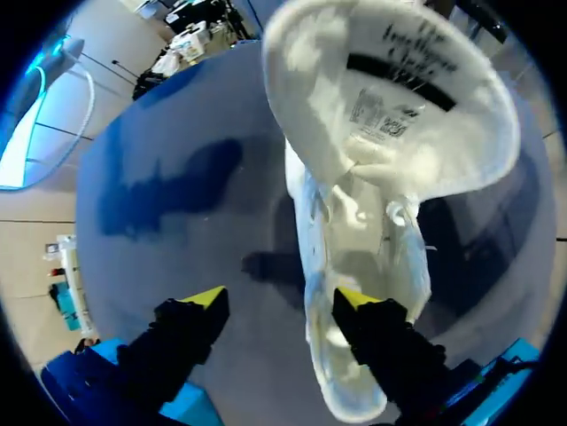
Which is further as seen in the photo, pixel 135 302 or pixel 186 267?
pixel 135 302

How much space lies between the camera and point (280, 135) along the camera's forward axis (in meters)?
0.200

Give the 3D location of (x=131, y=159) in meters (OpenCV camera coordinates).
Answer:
(-0.297, -0.115, 0.268)

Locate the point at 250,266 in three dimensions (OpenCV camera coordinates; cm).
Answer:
(-3.6, 5.5, 20.5)

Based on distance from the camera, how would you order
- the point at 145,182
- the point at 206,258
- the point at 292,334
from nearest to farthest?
the point at 292,334, the point at 206,258, the point at 145,182

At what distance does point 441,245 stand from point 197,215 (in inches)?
11.82

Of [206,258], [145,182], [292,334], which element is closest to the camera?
[292,334]

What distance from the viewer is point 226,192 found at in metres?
0.213

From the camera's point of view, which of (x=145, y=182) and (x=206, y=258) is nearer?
(x=206, y=258)

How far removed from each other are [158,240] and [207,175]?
13.1cm

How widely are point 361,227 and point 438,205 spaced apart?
0.106 meters

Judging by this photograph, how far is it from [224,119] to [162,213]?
0.162 meters

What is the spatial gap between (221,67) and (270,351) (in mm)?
431

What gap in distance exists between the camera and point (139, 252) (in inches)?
9.99

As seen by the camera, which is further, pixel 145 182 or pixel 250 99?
pixel 145 182

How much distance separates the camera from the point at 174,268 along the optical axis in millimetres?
232

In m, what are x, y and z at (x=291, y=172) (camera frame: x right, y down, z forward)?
(0.009, -0.047, 0.191)

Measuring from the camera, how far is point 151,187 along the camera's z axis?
248 mm

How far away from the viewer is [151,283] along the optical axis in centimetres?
24.7

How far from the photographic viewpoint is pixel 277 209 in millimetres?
199

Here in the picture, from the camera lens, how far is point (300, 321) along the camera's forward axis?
0.624 feet

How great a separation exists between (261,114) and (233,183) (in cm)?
9.2

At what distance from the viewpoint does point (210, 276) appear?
0.217 m
